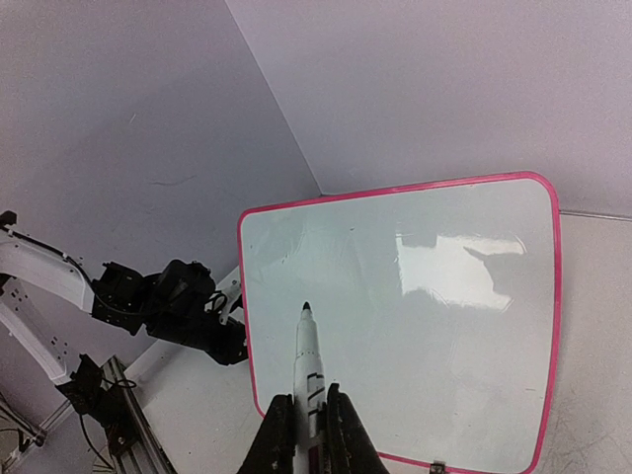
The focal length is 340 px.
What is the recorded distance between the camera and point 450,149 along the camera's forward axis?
64.1cm

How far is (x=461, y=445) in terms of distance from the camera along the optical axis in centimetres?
25.7

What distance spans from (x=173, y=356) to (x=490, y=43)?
853 mm

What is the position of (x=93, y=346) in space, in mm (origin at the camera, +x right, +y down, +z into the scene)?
(-507, 254, 663)

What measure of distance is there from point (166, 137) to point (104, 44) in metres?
0.281

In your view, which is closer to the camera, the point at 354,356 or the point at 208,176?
the point at 354,356

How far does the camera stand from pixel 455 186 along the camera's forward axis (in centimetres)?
26.1

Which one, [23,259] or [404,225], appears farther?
[23,259]

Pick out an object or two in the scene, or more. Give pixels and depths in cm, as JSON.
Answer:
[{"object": "white marker", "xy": [308, 355], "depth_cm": 10.7}, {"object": "whiteboard", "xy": [434, 326], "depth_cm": 27.7}]

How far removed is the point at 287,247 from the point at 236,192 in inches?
21.71

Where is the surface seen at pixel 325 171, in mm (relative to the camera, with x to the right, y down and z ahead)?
(49, -196, 985)

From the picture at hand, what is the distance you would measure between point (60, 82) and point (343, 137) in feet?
2.285

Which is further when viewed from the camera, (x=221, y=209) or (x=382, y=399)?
(x=221, y=209)

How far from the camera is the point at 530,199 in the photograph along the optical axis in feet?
0.733

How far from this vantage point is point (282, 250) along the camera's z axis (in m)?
0.378

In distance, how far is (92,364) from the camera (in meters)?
0.508

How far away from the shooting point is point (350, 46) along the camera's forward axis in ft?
2.091

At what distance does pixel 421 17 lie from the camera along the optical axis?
0.491m
